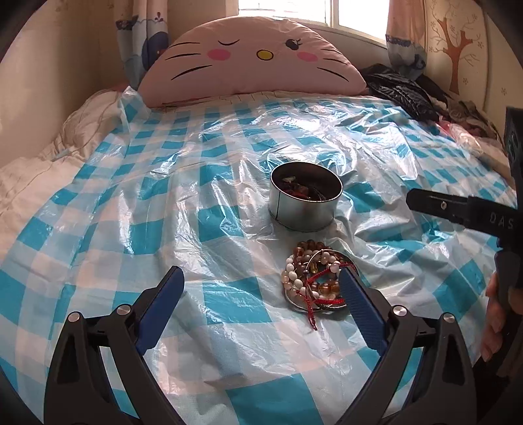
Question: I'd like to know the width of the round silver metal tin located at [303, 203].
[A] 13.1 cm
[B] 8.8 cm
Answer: B

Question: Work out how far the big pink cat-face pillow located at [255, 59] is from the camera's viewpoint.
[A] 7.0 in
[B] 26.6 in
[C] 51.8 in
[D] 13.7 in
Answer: B

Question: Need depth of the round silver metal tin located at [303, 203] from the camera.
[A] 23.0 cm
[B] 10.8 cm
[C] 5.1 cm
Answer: A

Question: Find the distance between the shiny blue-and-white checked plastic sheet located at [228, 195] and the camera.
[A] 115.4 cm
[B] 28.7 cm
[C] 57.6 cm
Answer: B

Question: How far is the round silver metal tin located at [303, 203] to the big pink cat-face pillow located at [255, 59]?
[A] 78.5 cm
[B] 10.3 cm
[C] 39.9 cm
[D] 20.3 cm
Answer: A

